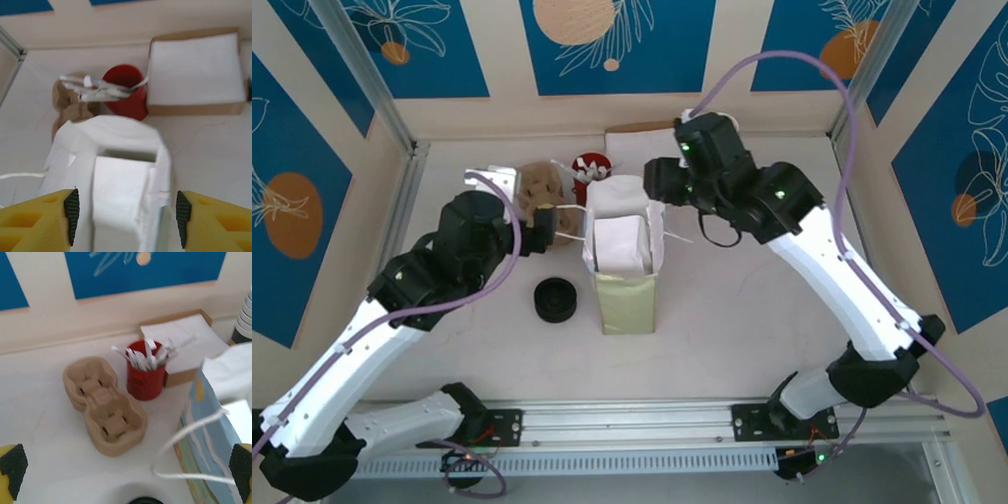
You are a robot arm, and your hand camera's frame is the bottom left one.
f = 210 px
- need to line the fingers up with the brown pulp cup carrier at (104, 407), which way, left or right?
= left
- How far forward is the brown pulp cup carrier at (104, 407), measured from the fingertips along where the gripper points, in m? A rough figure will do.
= 0.27
